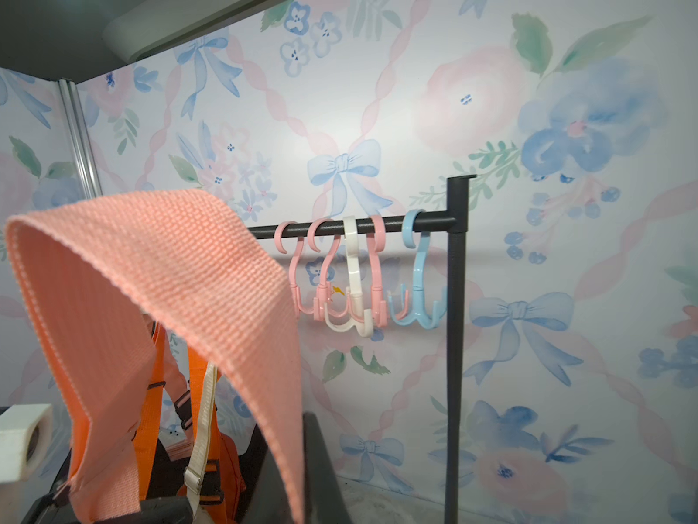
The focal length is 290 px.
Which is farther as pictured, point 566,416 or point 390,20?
point 566,416

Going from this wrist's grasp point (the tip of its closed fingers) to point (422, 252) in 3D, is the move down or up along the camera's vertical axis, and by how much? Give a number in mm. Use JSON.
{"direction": "up", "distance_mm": 60}

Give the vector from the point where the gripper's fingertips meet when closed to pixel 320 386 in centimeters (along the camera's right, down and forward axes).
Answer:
(-5.6, 21.8, 58.1)

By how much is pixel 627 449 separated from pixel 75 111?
130.3cm

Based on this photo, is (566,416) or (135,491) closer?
(135,491)

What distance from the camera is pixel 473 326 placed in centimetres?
57.1

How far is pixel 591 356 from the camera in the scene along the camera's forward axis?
21.07 inches

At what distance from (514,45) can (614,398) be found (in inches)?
20.96

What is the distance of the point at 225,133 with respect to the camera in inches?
23.84

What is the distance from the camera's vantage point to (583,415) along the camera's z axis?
1.824ft

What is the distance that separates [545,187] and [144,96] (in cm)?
82.7

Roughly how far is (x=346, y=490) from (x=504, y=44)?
83.5cm

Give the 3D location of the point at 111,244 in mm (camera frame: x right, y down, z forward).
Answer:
(-52, -4, 57)

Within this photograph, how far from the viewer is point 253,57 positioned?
561mm

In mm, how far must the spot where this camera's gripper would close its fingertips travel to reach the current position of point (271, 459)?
24

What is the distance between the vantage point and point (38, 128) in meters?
0.576

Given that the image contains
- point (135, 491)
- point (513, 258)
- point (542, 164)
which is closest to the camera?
point (135, 491)

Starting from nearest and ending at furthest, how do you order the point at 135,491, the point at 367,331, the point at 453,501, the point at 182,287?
the point at 182,287, the point at 135,491, the point at 367,331, the point at 453,501

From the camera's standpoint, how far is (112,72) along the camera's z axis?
2.067ft

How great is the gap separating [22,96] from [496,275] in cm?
103.8

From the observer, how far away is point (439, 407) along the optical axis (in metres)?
0.619

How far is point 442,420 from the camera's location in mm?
623

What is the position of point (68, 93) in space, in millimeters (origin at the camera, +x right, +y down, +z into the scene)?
(-695, -391, 626)

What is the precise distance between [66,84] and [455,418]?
40.38 inches

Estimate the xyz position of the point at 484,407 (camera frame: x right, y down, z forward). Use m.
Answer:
(0.248, 0.255, 0.597)

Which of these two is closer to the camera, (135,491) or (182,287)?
(182,287)

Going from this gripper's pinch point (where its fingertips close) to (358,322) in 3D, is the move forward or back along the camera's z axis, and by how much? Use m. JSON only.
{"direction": "forward", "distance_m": 0.255}
